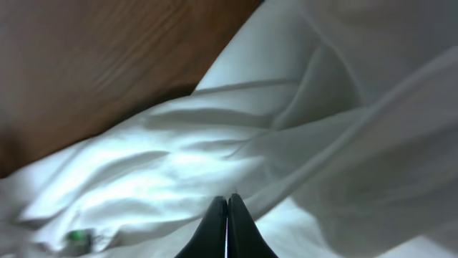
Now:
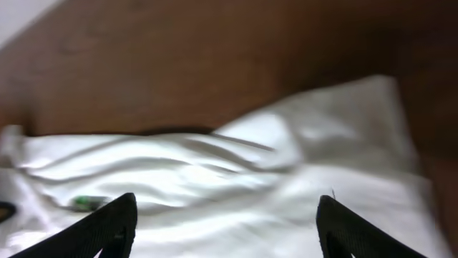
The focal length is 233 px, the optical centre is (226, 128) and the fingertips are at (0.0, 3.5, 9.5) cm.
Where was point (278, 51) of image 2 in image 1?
out of view
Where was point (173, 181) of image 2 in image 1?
[157, 184]
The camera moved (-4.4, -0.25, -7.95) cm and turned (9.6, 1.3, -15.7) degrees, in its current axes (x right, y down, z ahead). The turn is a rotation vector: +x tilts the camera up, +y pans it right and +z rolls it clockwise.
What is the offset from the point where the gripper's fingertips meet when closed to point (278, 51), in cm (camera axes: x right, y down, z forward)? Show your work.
Match in image 1: out of view, so can't triangulate
Depth: about 22.0 cm
Right of the camera = (x - centre x) * depth / focal length = (278 - 226) * 22.0 / 233 = 4.9 cm
Down from the camera = (y - centre y) * depth / focal length = (51 - 128) * 22.0 / 233 = -7.3 cm
From the fingertips = (right, down, depth) - fingertips = (4.9, -7.3, 22.0) - (0.0, 3.5, 9.5) = (4.9, -10.8, 12.5) cm
Would closing now pinch that exact spot? no
